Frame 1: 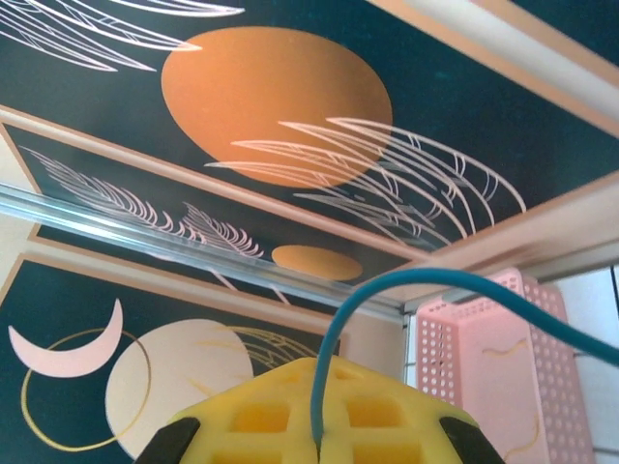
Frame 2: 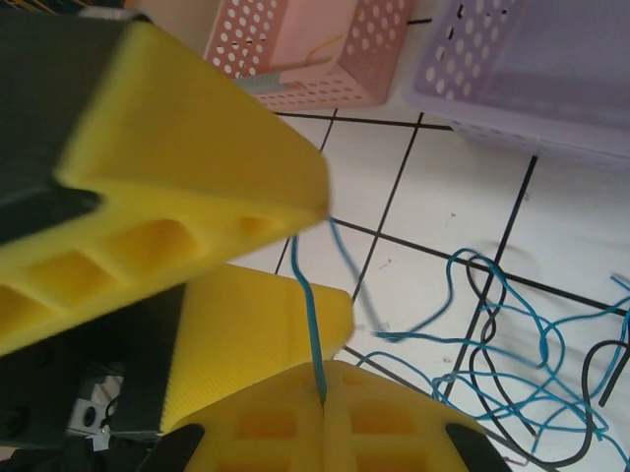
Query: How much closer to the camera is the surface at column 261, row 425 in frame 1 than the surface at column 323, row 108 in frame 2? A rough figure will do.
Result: 338 millimeters
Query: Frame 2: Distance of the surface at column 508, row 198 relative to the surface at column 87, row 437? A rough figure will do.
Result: around 274 millimeters
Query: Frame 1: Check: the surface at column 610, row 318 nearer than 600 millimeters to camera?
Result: yes
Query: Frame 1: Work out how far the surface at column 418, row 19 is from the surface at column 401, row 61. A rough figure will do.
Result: around 36 millimeters
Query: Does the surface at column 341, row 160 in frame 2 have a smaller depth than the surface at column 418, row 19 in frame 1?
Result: no
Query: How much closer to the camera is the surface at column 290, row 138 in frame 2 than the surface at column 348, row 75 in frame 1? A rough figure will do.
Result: 250 millimeters
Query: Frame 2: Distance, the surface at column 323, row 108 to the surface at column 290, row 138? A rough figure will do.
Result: around 367 millimeters
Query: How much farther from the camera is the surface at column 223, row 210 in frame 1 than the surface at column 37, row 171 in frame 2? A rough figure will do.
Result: 546 millimeters
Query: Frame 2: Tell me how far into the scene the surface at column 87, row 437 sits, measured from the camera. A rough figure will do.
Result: around 123 millimeters
